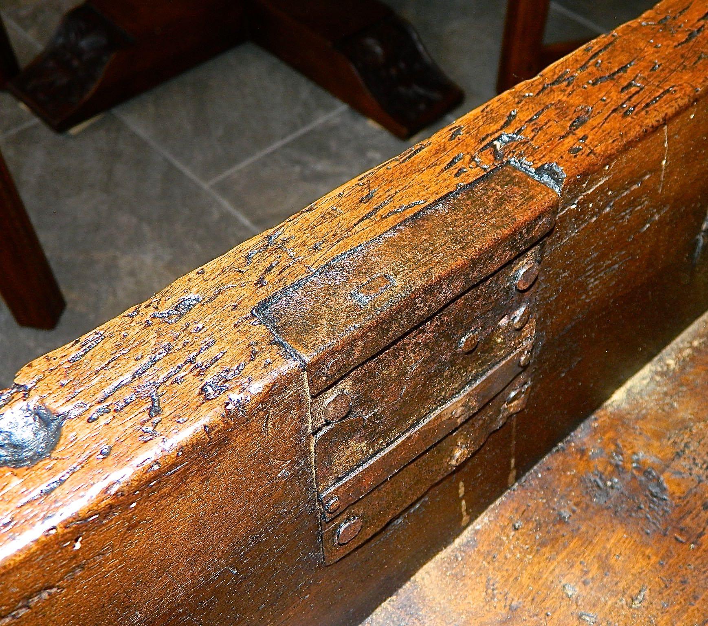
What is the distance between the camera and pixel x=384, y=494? Roughly 585 mm
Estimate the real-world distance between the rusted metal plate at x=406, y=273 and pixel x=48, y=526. Roughly 166 mm
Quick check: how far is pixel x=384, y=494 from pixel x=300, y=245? Roughly 115 mm
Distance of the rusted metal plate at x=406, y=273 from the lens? Roughly 534 mm
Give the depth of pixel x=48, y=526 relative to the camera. Roughly 486 mm
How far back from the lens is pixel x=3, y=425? Roughly 503 mm
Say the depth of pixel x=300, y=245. Roughly 551 mm
